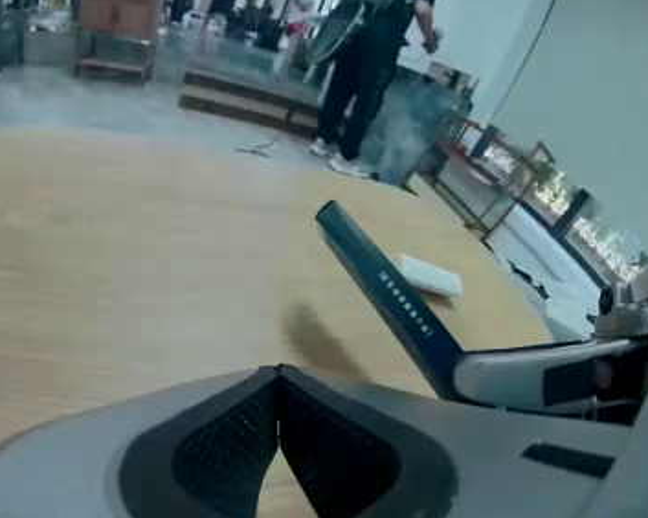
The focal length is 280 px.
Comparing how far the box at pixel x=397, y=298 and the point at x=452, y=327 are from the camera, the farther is the point at x=452, y=327.
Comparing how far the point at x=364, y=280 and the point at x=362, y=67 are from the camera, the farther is the point at x=362, y=67.
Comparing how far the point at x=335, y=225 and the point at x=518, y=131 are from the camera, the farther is the point at x=518, y=131.
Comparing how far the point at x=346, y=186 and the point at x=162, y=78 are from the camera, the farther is the point at x=162, y=78.
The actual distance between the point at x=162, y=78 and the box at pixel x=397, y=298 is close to 2653 mm.
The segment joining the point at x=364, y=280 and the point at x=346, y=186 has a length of 338 mm.
